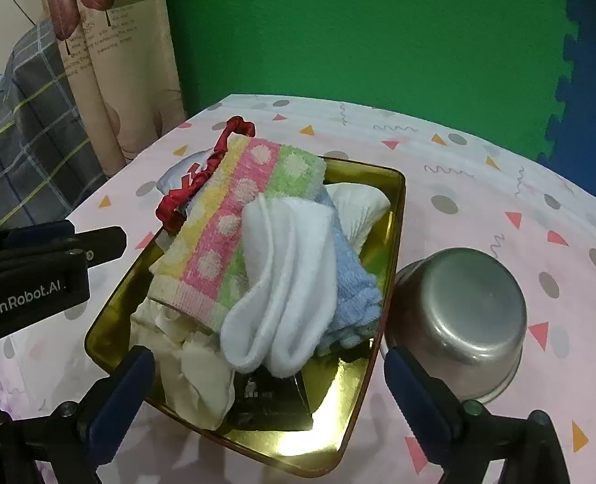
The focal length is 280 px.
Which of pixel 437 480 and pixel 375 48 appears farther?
pixel 375 48

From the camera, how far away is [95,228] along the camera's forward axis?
29.9 cm

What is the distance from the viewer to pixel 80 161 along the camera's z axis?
59.3cm

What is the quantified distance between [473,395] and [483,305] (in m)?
0.061

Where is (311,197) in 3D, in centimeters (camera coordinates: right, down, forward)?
(0.8, -2.6, 16.3)

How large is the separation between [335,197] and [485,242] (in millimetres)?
157

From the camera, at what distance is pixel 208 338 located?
0.149 meters

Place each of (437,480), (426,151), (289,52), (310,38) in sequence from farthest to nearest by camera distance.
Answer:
(289,52) > (310,38) > (426,151) > (437,480)

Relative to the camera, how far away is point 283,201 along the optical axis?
5.12 inches

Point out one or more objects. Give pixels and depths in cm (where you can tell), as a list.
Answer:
- white sock (284, 276): 11.7 cm
- gold tray (390, 240)
- steel bowl (464, 308): 15.2 cm

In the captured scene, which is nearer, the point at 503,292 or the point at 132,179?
the point at 503,292

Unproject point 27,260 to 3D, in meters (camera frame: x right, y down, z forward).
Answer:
(-0.084, 0.003, 0.059)

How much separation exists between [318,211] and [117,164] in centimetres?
53.6

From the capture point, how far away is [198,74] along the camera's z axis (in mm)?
584

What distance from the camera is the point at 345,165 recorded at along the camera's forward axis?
25.3cm

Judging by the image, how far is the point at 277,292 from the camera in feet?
0.374

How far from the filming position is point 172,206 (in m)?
0.193

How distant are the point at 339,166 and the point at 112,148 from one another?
467mm
